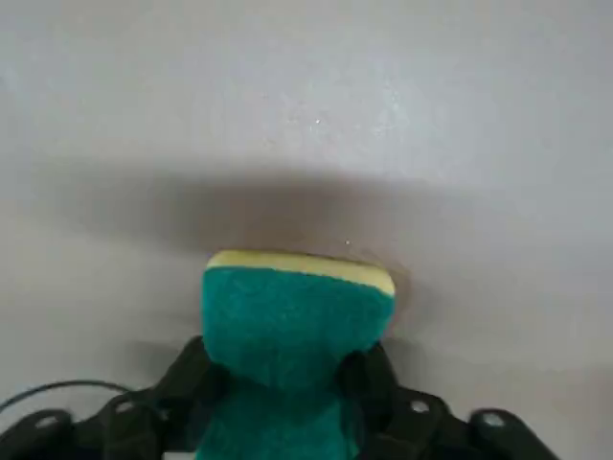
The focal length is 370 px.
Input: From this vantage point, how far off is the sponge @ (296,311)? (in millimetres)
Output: 126
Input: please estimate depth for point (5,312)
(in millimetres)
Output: 164
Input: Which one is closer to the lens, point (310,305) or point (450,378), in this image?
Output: point (310,305)
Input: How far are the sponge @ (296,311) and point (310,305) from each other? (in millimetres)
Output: 5
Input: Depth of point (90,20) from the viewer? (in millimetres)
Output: 143
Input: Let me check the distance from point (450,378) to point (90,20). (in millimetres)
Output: 211
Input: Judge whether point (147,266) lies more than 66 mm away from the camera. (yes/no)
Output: Yes
